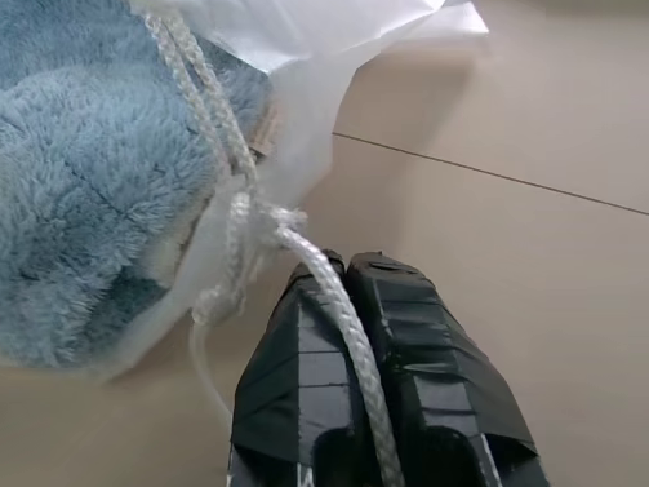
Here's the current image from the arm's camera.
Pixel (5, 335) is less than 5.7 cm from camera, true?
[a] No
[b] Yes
[a] No
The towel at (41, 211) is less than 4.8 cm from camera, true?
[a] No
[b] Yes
[a] No
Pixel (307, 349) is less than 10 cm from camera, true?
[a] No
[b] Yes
[b] Yes
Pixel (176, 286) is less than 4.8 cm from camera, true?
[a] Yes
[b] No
[b] No
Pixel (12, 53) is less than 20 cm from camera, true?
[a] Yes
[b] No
[a] Yes
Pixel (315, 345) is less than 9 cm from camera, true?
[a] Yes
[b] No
[a] Yes
